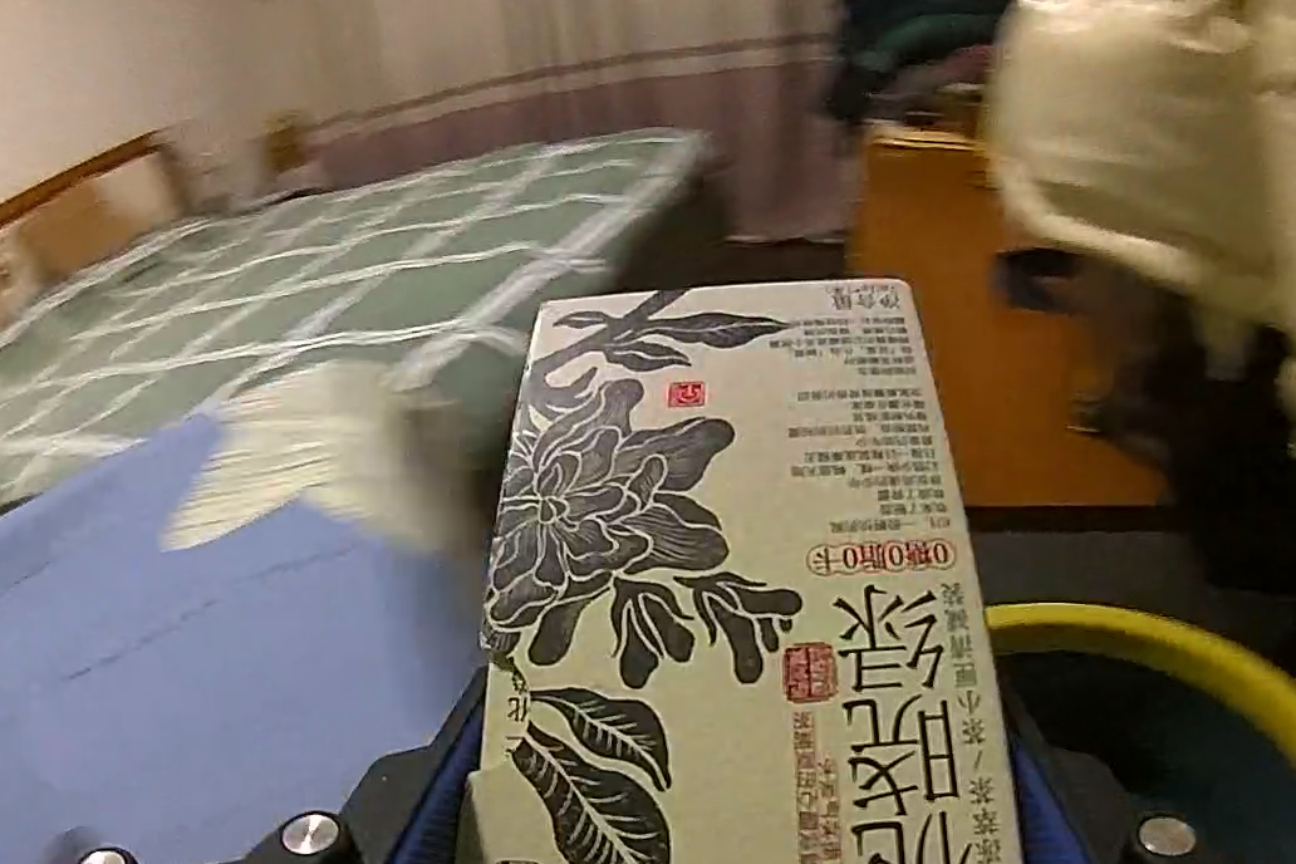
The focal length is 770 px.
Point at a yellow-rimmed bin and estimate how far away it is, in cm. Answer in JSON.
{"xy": [1222, 672], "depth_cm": 24.4}
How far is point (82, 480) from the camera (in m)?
0.312
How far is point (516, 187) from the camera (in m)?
1.581
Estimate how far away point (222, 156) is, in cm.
253.5
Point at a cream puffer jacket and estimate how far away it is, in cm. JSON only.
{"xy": [1247, 44], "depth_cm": 17.1}
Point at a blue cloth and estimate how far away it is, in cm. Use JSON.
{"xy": [117, 672], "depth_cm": 22.2}
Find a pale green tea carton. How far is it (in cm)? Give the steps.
Location: (732, 647)
Edge pixels: (485, 650), (985, 630)
Apparent span = sqrt((985 - 485)^2 + (650 - 630)^2) = 500 px
Real span: about 6.9 cm
Distance = focal length * real span / apparent span = 770 * 6.9 / 500 = 10.6 cm
